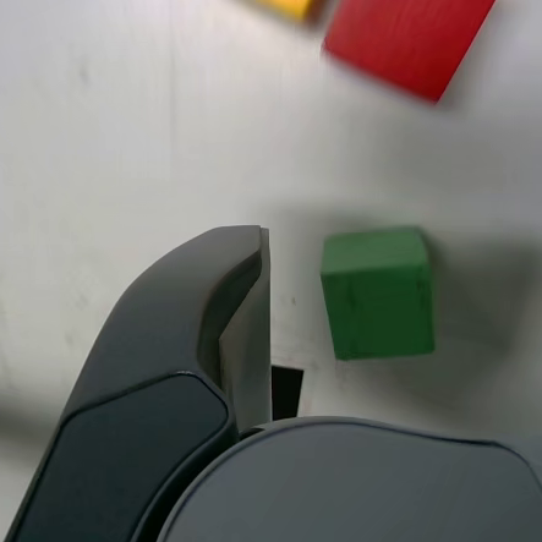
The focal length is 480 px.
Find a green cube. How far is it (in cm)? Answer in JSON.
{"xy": [381, 294], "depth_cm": 16.6}
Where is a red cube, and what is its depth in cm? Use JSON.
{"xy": [411, 37], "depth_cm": 13.7}
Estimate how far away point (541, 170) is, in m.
0.179
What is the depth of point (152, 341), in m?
0.082
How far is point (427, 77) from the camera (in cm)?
14.2
